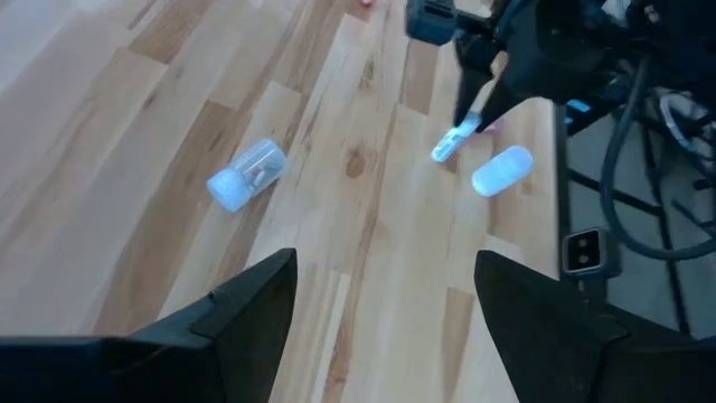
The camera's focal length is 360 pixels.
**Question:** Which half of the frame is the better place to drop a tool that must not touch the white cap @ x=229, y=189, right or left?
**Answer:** right

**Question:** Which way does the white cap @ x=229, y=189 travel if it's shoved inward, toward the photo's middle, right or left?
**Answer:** right

